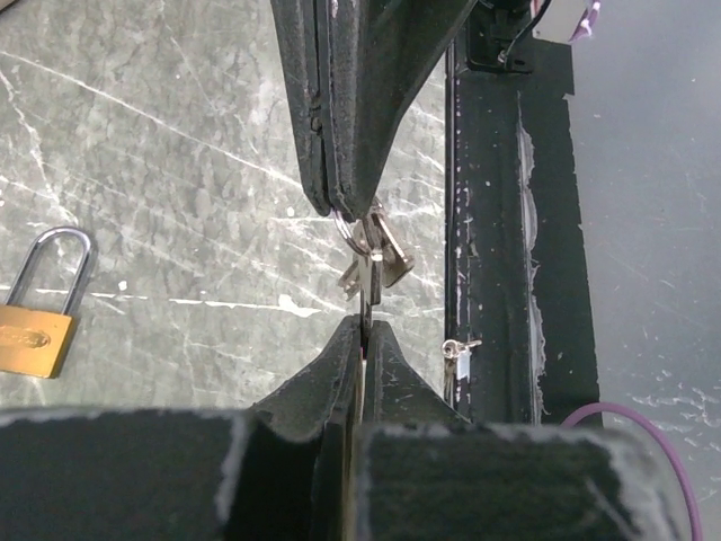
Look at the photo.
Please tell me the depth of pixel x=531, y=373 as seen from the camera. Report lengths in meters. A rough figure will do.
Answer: The camera is 0.38 m from pixel x=531, y=373.
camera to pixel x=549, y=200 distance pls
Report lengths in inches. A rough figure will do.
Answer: Depth: 17 in.
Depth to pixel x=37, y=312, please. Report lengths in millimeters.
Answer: It's about 361 mm away.
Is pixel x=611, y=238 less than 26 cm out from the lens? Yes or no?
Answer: No.
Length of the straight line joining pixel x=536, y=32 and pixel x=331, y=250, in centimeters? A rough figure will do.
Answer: It comes to 33 cm.
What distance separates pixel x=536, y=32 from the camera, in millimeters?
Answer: Roughly 505 mm from the viewpoint.
